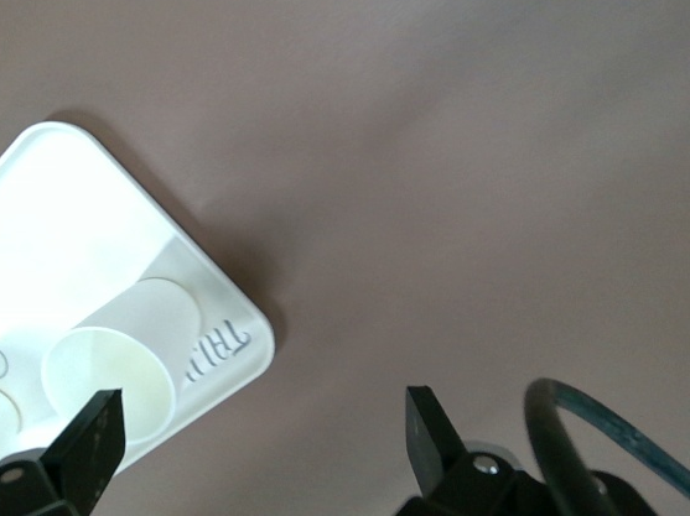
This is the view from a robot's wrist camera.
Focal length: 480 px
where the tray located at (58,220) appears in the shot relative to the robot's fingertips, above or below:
above
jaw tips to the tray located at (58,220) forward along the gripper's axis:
17 centimeters
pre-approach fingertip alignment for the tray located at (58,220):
left 15 centimeters, up 4 centimeters
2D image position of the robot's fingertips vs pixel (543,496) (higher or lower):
higher
